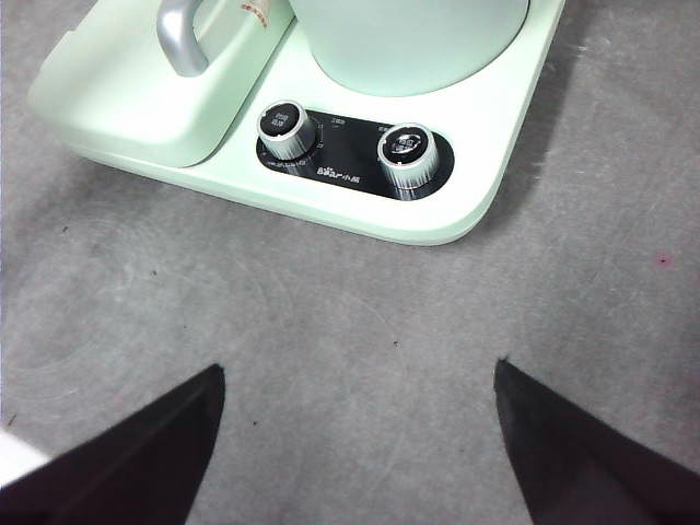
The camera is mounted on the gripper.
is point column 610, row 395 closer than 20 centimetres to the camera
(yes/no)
no
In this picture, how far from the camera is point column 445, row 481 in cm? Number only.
27.1
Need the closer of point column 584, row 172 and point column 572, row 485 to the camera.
point column 572, row 485
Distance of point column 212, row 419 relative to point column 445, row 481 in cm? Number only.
19.7
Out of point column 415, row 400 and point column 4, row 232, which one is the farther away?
point column 4, row 232
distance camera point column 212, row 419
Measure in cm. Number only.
11.3
